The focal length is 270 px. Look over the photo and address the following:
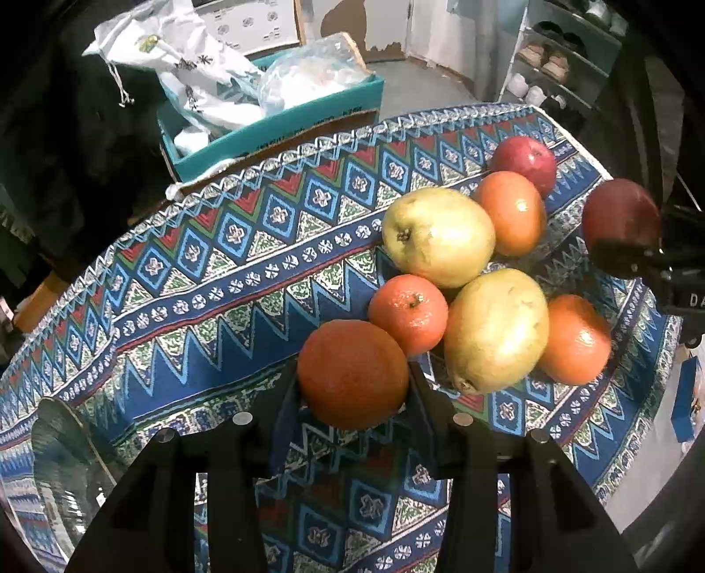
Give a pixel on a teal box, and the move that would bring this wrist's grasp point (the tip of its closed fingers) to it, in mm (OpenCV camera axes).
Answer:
(281,124), offset (-93, -270, 173)

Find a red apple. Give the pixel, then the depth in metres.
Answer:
(524,160), 0.179 metres

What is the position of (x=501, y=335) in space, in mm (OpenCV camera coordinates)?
(73, 18, 116)

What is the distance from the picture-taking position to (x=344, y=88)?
0.339 metres

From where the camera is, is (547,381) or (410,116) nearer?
(547,381)

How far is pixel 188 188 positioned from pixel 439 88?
1.353 m

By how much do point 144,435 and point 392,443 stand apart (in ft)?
0.508

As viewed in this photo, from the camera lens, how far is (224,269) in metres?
0.176

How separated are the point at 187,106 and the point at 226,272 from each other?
1.073 ft

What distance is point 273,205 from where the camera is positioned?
0.646ft

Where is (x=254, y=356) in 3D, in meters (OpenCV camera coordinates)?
(-0.059, 0.036, 0.155)

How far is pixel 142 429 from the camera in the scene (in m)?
0.115

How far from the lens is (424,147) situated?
0.751 feet

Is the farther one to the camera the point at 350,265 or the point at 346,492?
the point at 350,265

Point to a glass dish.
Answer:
[66,449]

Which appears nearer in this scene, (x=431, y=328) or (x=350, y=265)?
(x=431, y=328)

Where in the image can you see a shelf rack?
[559,66]

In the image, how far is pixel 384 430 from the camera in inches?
5.72

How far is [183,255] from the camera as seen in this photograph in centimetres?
17.4

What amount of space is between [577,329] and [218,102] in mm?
497

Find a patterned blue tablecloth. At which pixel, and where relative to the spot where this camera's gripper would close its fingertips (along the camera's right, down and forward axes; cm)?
(220, 273), offset (-9.2, -5.2, 4.4)

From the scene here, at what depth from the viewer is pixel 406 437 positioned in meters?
0.144
